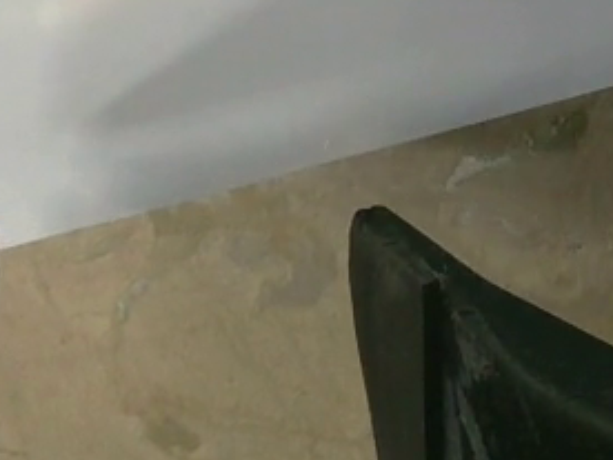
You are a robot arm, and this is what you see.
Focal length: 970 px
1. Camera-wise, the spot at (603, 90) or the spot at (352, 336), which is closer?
the spot at (603, 90)
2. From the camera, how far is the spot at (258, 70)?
approx. 0.161 meters
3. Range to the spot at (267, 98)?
approx. 0.165 meters
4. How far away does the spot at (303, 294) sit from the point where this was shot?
approx. 0.191 meters
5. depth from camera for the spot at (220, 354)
approx. 0.208 meters
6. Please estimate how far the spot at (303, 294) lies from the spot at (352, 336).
approx. 0.013 meters
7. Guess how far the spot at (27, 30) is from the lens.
approx. 0.165 meters
